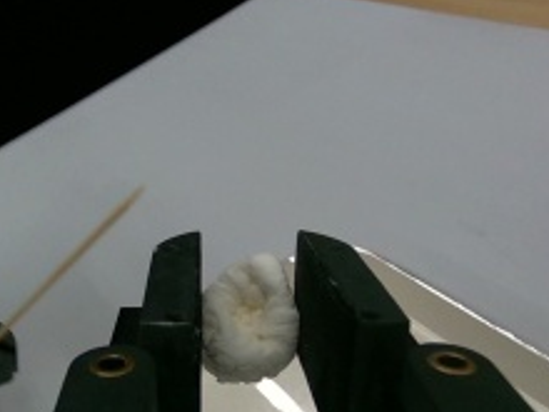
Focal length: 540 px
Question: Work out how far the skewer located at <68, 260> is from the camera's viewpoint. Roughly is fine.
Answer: About 13 inches.

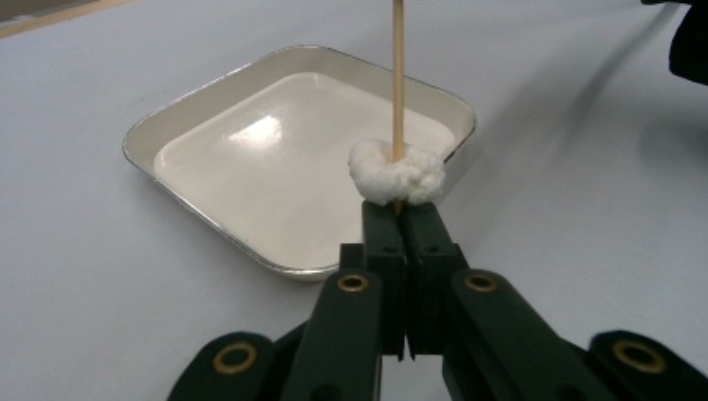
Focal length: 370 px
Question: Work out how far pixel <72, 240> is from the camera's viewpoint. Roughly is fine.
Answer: About 7 inches.

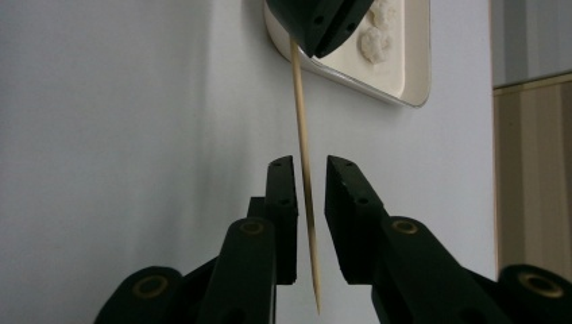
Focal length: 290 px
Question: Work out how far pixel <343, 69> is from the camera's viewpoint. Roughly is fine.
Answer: About 7 inches.

